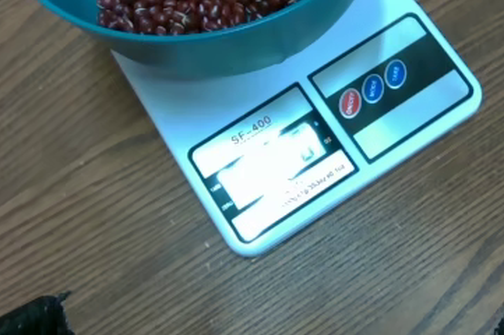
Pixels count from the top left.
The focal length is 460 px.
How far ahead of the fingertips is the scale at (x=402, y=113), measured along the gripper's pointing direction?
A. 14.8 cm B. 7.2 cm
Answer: A.
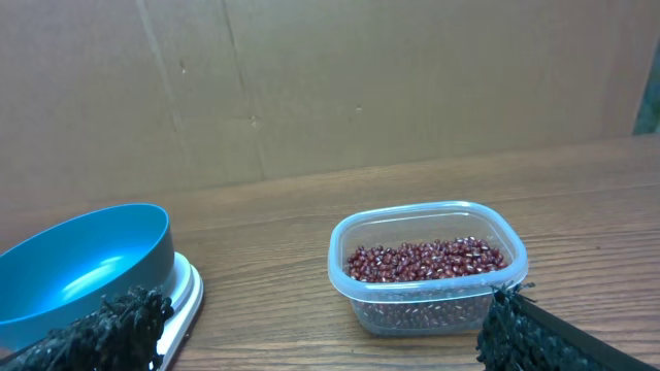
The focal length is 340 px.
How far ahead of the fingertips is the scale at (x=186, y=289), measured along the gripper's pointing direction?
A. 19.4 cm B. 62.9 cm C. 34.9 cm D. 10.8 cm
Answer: A.
